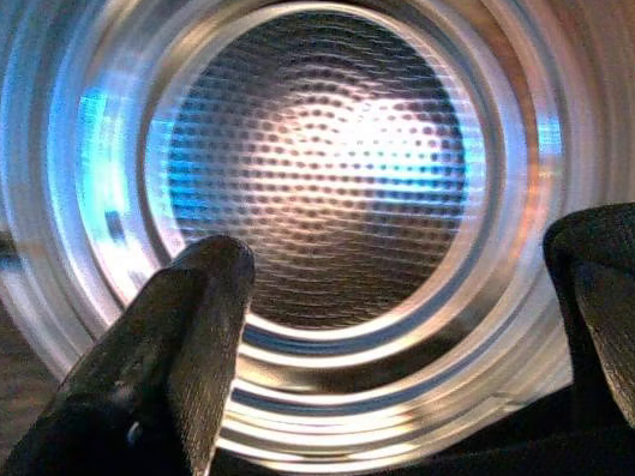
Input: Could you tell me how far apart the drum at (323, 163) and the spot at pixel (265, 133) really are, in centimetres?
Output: 6 centimetres
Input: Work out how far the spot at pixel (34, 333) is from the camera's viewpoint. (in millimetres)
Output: 453 millimetres
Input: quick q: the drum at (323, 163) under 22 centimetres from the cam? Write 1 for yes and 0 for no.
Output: 0
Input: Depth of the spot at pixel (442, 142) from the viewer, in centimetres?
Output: 47 centimetres
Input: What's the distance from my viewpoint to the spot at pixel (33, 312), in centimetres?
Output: 46 centimetres
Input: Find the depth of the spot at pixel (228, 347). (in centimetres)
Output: 8 centimetres
